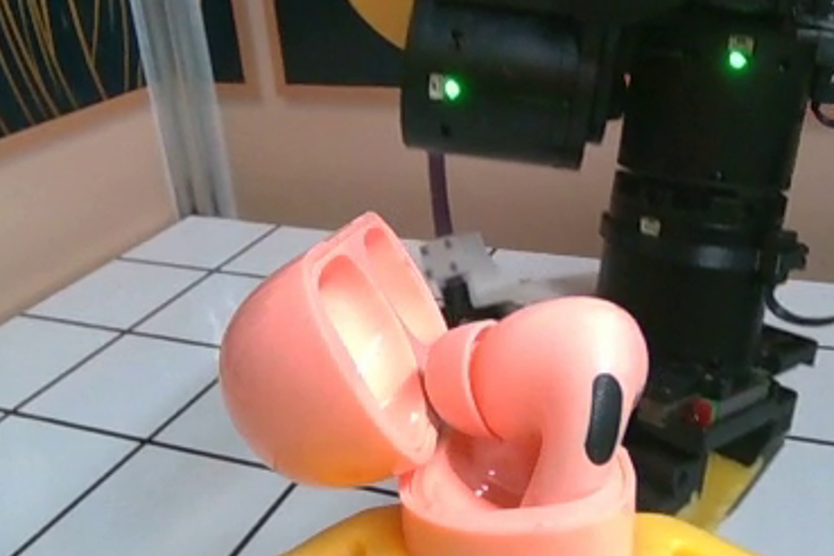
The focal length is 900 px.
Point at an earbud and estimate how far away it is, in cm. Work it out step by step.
Pixel: (543, 383)
Endpoints: (517, 312), (577, 497)
Apparent size = sqrt((577 - 517)**2 + (497 - 312)**2) = 194 px
Real size ~ 1.8 cm
Distance = focal length * real size / apparent size = 900 * 1.8 / 194 = 8.4 cm
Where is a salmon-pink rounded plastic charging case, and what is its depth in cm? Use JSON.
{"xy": [349, 383], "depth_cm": 7.9}
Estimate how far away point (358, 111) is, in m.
0.79
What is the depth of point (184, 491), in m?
0.45
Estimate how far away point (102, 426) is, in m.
0.51
